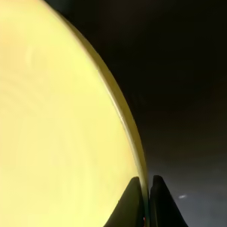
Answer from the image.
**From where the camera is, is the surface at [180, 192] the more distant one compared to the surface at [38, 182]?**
yep

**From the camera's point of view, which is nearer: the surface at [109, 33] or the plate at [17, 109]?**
plate at [17, 109]

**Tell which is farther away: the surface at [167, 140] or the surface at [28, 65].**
surface at [167, 140]

